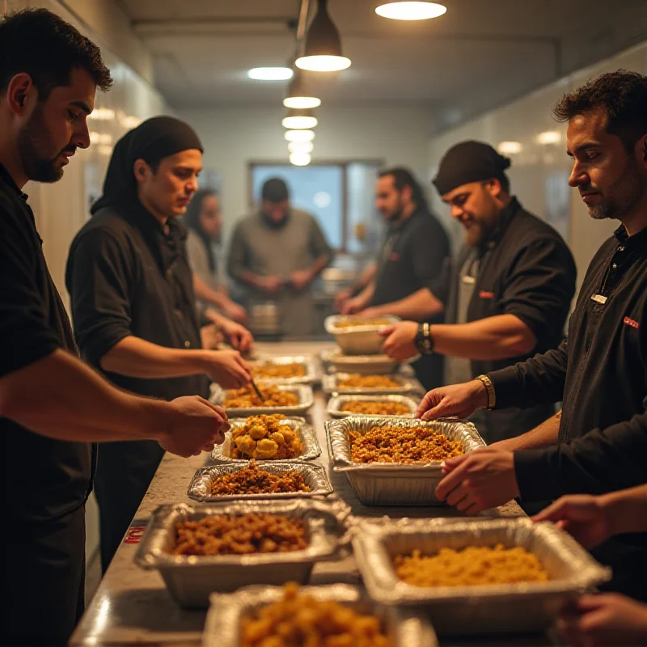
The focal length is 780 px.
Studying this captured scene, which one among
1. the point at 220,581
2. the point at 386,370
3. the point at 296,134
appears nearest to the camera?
the point at 220,581

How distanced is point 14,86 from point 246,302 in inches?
247

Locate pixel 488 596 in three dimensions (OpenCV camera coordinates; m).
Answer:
(0.25, 0.41, 1.18)

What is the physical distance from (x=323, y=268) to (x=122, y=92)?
8.75ft

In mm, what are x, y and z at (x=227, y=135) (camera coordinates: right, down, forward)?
(-1026, -2013, 8297)

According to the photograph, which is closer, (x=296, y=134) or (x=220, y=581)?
(x=220, y=581)

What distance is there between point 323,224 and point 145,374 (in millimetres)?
6558

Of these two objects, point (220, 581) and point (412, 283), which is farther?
point (412, 283)

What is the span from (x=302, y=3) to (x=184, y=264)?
1.83 m

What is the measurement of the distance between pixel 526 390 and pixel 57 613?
133 cm

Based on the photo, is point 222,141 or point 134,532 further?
point 222,141

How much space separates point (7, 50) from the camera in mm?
1592

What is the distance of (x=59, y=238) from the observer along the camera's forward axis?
3102mm

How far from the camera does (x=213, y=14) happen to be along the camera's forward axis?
453cm

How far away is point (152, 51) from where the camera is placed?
5.53 metres

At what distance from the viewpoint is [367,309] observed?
538 cm

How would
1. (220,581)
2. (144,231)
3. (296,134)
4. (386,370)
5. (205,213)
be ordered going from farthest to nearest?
(205,213) → (296,134) → (386,370) → (144,231) → (220,581)

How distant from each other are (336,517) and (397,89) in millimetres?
6445

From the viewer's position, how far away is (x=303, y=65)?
2.95 metres

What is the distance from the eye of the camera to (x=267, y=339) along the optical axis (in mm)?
5195

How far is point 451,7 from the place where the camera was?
13.7 ft

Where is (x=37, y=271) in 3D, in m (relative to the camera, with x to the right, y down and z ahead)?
(-0.59, -0.11, 1.61)

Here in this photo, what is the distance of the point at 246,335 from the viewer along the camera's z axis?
12.0 feet
